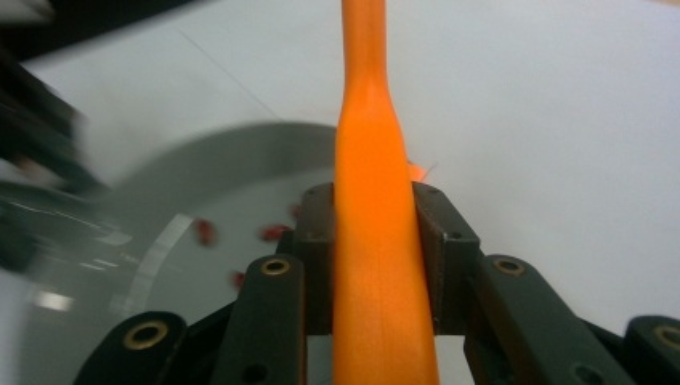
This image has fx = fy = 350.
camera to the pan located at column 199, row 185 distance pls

19.7 cm.

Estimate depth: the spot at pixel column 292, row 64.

29.1 cm.

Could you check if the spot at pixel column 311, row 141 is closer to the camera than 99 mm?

Nope.

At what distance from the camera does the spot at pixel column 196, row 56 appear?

32.0 cm.

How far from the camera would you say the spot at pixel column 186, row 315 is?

16.1 cm.

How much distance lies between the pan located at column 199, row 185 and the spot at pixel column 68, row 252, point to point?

7.0 cm.

